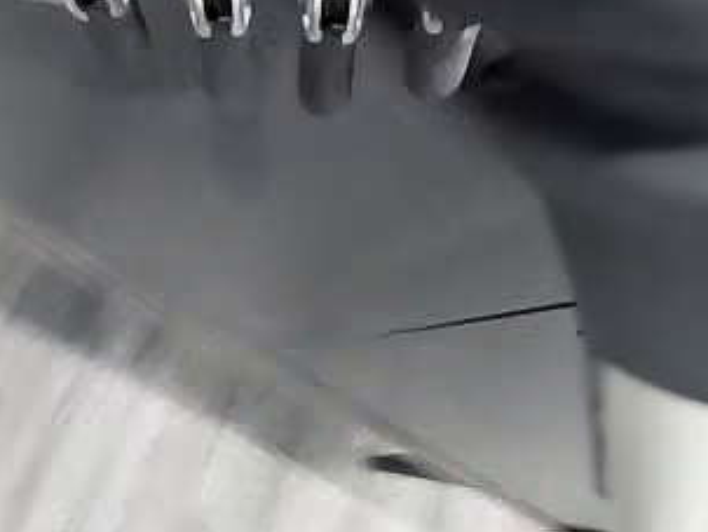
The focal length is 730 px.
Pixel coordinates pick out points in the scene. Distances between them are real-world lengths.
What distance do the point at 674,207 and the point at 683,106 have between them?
1.0cm

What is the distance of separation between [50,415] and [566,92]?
698 mm

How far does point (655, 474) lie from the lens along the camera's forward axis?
100 millimetres

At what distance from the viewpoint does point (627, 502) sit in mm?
108

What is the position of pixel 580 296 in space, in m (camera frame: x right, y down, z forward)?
(0.027, 0.003, 0.091)

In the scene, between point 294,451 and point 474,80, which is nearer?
point 474,80

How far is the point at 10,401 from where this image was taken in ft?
2.162

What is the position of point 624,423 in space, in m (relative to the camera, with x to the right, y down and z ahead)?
(0.034, 0.020, 0.100)

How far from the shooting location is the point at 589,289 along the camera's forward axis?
0.089 metres

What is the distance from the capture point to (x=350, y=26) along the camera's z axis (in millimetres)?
133

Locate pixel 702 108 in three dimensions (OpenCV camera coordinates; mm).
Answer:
(30, -14, 66)

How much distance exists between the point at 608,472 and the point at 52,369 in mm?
664

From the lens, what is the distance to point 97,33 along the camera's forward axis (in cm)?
12.7

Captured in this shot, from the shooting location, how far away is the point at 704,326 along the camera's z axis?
0.082 meters

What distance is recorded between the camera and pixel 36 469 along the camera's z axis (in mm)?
664

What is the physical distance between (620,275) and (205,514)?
75.5cm

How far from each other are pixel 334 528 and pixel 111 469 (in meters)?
0.287

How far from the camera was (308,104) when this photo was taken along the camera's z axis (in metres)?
0.168

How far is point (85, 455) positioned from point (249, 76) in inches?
22.81
